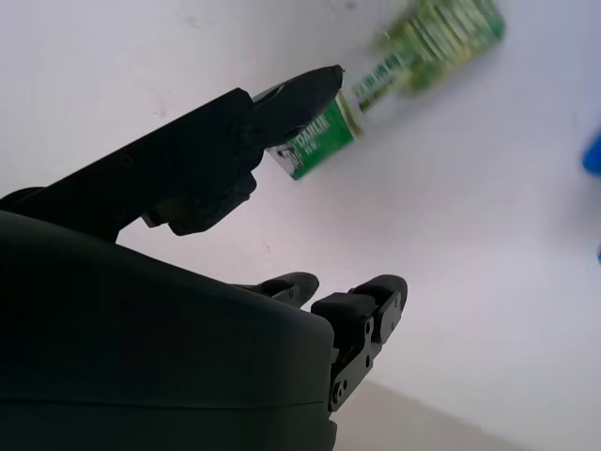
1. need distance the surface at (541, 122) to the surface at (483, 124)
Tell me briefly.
Estimated: 0.03 m.
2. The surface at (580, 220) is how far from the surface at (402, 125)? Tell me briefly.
They're about 0.13 m apart.
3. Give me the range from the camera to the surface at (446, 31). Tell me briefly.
Roughly 0.18 m.
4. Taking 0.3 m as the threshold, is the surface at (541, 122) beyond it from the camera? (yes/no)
no
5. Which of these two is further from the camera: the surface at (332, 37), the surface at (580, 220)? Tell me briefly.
The surface at (580, 220) lies farther out.
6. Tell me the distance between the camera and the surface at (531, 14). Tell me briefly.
Estimated at 0.17 m.
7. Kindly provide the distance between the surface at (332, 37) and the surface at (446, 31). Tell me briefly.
0.06 m or so.
